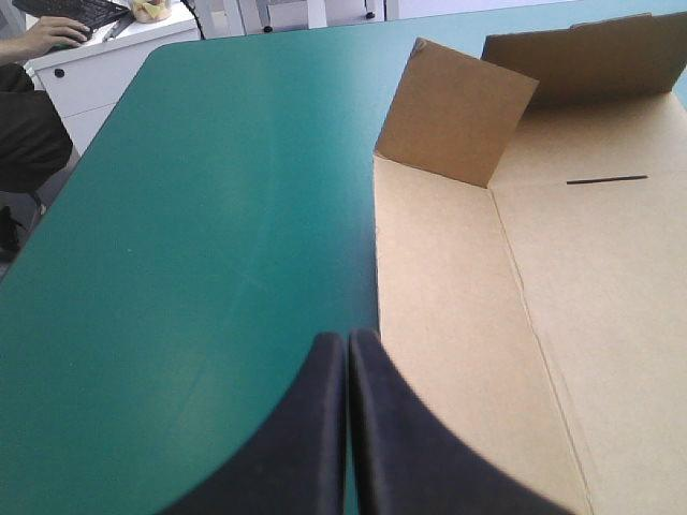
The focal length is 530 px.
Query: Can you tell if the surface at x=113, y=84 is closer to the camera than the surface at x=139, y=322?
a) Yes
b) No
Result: b) No
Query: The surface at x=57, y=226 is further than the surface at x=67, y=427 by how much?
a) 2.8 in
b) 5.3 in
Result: b) 5.3 in
